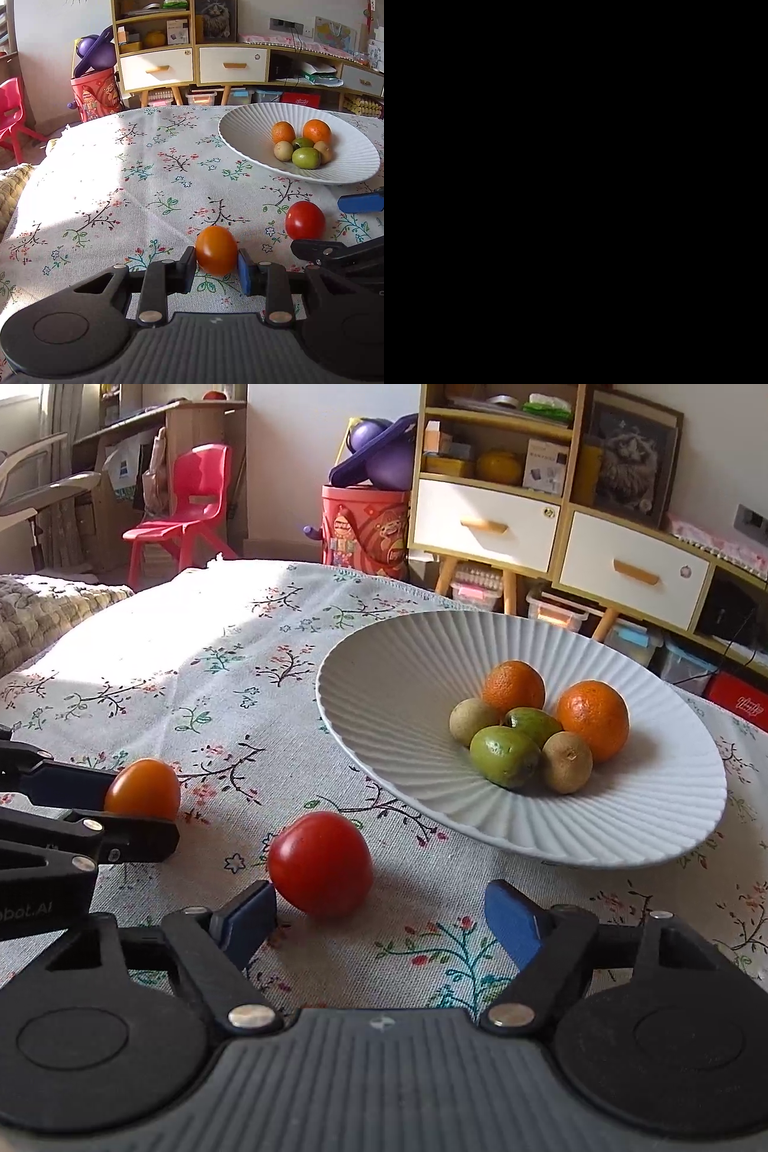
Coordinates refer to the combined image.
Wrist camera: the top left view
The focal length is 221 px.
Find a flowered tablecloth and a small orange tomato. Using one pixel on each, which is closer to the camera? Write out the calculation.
Flowered tablecloth: pixel (110, 183), depth: about 23.8 cm
Small orange tomato: pixel (216, 250), depth: about 14.3 cm
Depths: 14.3 < 23.8
Closer: small orange tomato
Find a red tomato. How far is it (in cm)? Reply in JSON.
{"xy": [305, 220], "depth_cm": 17.1}
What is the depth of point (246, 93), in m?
1.168
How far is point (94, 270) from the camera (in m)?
0.159
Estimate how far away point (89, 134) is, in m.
0.320
